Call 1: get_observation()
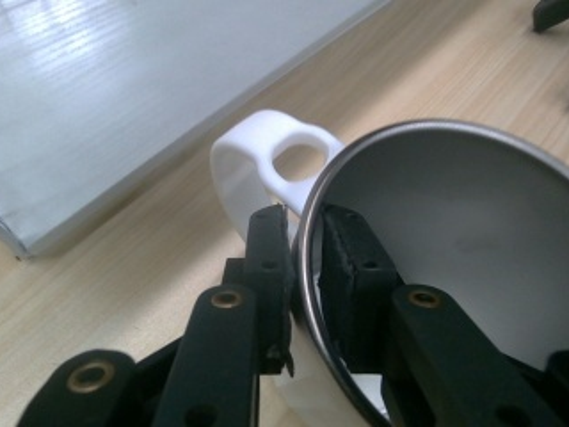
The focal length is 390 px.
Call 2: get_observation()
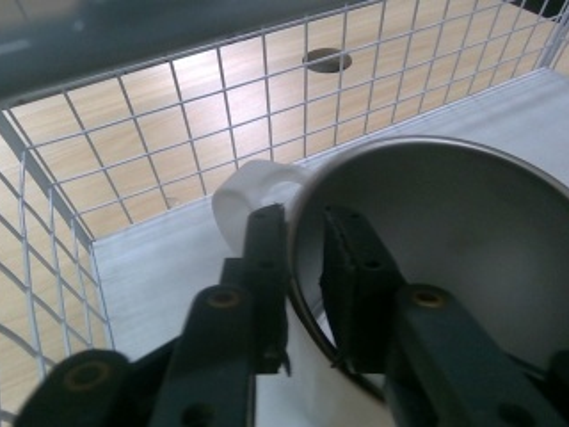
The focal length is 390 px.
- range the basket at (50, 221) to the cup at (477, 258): 197 millimeters
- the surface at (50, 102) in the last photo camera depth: 354 millimeters
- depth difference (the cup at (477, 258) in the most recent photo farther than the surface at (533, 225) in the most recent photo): 28 millimeters
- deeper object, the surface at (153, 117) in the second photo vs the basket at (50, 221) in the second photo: The surface at (153, 117) in the second photo
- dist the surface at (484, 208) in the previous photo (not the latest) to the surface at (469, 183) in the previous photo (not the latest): 12 millimeters
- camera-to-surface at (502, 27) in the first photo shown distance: 305 millimeters
